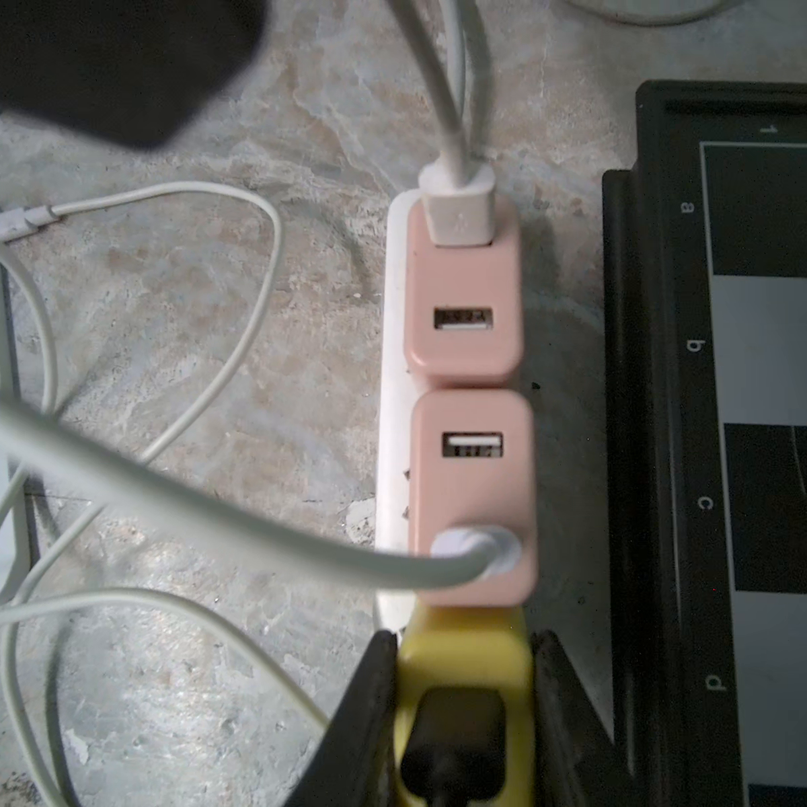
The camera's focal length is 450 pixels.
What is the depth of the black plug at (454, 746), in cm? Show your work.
Physical span ~ 1.4 cm
Edges: (407, 746), (505, 747)
Span in the image = sqrt((505 - 407)**2 + (747 - 746)**2) = 98 px
Depth = focal length * physical span / span in the image = 450 * 1.4 / 98 = 6.4 cm
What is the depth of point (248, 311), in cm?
17.2
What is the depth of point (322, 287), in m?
0.17
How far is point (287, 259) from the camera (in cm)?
17.5
